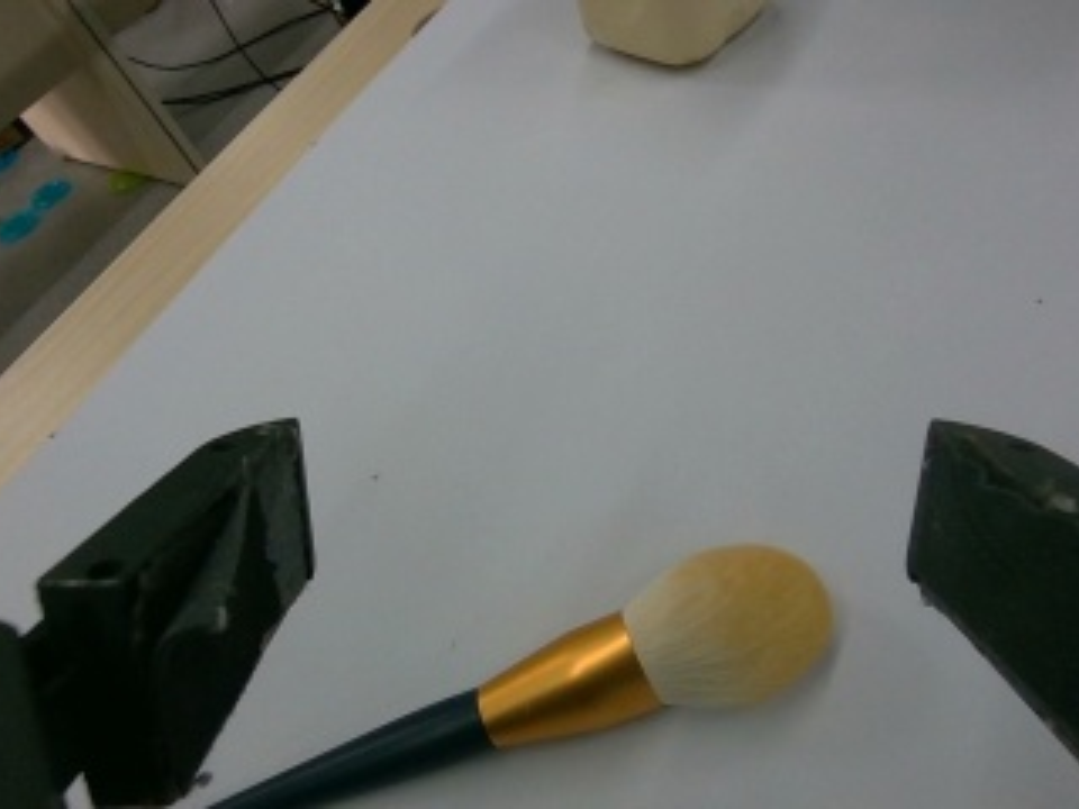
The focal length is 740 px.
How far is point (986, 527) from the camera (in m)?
0.077
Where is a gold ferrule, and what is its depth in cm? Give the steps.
Location: (574, 689)
Opposite edges: (482, 719), (637, 661)
Span in pixels = sqrt((637 - 482)^2 + (719 - 661)^2) = 165 px
Actual span: about 4.5 cm
Distance = focal length * actual span / span in pixels = 740 * 4.5 / 165 = 20.2 cm
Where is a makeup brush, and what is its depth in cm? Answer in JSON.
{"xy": [719, 632], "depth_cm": 18.5}
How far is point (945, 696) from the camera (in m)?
0.193
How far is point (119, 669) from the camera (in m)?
0.063
